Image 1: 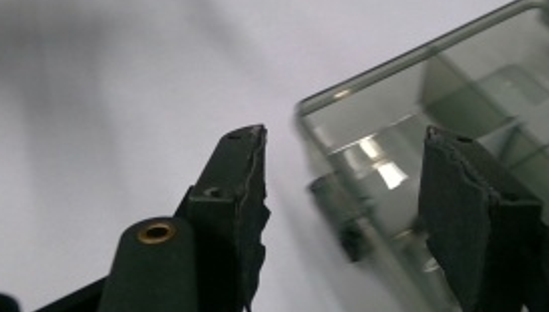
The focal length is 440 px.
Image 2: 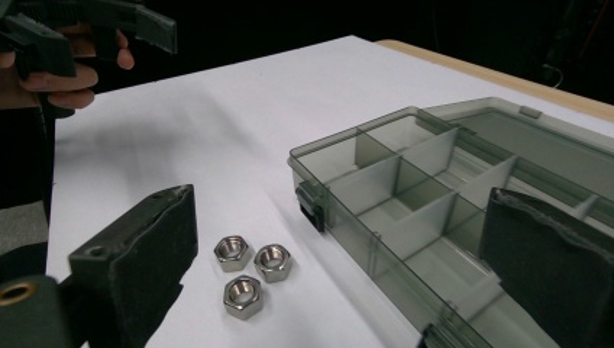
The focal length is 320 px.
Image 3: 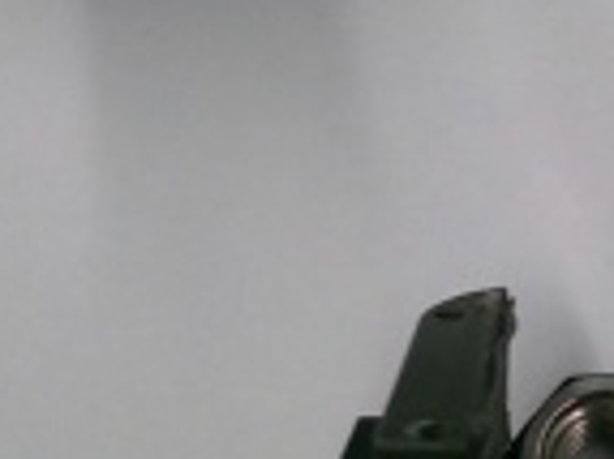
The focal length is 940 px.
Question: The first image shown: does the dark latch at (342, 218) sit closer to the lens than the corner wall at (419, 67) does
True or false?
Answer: True

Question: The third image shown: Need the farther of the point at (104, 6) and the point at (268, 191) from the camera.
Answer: The point at (104, 6)

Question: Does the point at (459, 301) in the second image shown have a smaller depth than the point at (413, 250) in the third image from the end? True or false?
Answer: True

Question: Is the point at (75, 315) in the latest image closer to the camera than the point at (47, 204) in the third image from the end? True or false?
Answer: True

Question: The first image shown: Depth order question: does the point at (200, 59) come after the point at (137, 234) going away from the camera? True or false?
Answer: True

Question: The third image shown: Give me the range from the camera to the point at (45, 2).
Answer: 180 millimetres

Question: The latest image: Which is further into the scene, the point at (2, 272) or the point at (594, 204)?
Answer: The point at (2, 272)

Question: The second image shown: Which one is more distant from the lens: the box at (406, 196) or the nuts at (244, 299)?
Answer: The box

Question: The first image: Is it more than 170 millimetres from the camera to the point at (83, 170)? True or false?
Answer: True

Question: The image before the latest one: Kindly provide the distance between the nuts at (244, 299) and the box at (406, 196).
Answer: 136 millimetres

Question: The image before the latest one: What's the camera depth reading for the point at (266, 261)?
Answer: 206 millimetres

